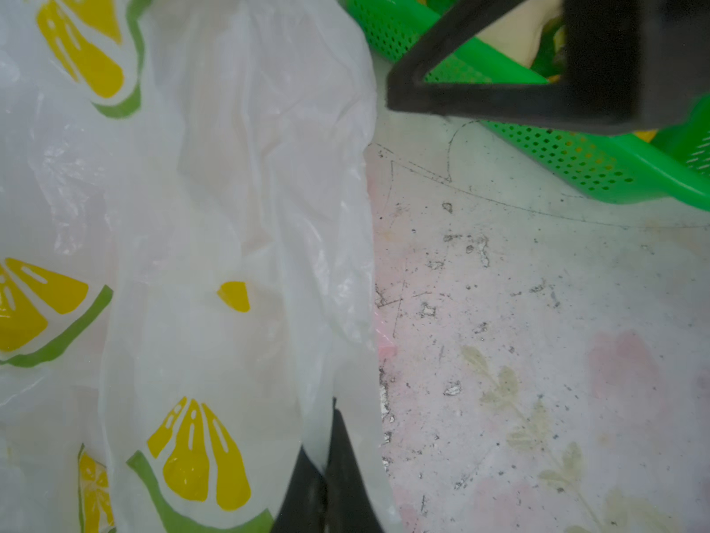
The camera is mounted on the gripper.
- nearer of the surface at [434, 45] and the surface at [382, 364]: the surface at [434, 45]
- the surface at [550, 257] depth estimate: 27 cm
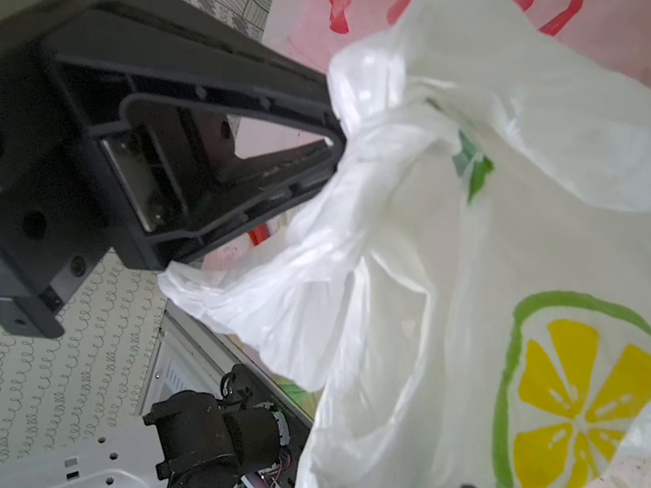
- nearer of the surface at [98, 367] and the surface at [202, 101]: the surface at [202, 101]
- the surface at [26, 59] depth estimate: 11 cm
